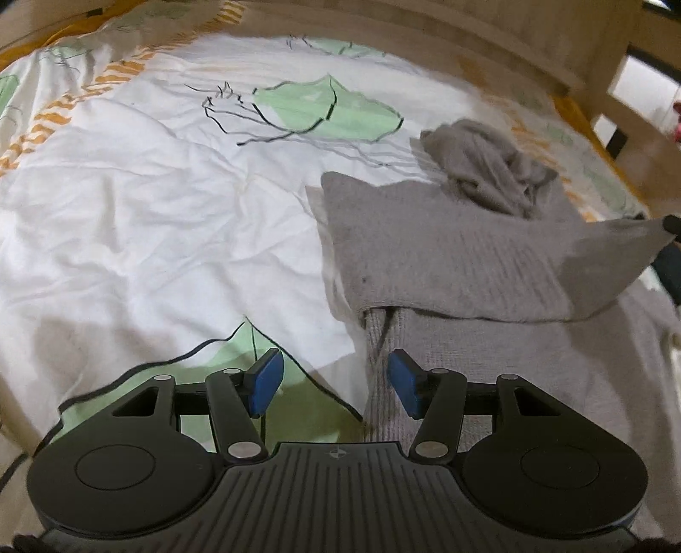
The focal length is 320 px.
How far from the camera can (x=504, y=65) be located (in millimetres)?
870

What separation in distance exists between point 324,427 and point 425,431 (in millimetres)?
86

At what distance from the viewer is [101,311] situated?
14.7cm

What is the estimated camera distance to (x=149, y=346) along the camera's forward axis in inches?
5.68

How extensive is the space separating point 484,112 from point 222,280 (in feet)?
2.055

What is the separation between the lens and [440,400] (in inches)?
3.20

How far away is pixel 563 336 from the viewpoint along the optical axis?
0.195m

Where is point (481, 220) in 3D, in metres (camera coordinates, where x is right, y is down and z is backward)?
(0.130, -0.057, -0.263)

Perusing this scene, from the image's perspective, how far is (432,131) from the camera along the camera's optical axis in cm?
32.5

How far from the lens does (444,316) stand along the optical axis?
0.617ft

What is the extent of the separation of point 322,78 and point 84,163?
0.409m

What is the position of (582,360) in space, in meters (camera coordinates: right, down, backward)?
(0.186, 0.058, -0.182)

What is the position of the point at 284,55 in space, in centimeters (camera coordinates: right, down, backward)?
(-9.8, -42.4, -47.0)

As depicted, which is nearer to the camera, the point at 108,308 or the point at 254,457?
the point at 254,457

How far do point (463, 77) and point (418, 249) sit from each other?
0.841 meters

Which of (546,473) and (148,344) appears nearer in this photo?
(546,473)

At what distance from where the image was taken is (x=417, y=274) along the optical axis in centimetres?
20.0

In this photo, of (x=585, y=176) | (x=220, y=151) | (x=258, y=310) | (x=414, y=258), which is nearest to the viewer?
(x=258, y=310)

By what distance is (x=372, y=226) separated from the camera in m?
0.222

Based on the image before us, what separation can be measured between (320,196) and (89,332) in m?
0.198

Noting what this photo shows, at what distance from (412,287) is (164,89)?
1.428 feet

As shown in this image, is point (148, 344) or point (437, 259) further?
point (437, 259)

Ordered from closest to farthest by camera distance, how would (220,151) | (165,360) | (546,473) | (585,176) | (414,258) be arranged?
(546,473)
(165,360)
(414,258)
(220,151)
(585,176)
